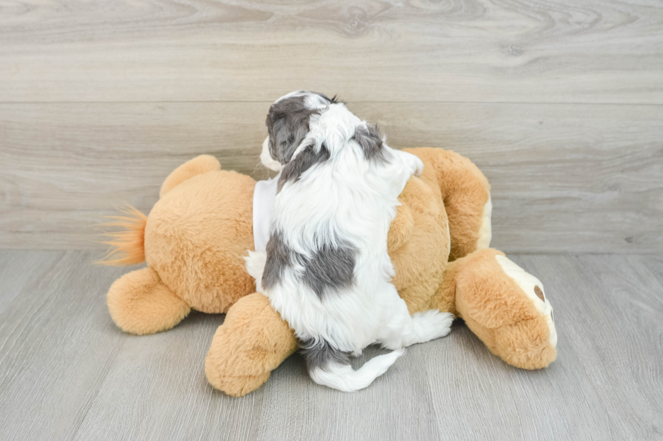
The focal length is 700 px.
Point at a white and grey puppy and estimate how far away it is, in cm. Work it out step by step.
Position in the image: (336, 239)
Edges: (312, 93), (360, 387)
Size in the image = sqrt((360 - 312)^2 + (387 - 93)^2) = 298 px
Physical size ≈ 27.3 cm
Distance from the camera = focal length * physical size / size in the image = 700 * 27.3 / 298 = 64.1 cm
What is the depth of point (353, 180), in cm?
62.7
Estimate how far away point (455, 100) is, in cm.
78.7
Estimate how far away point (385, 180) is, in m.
0.649
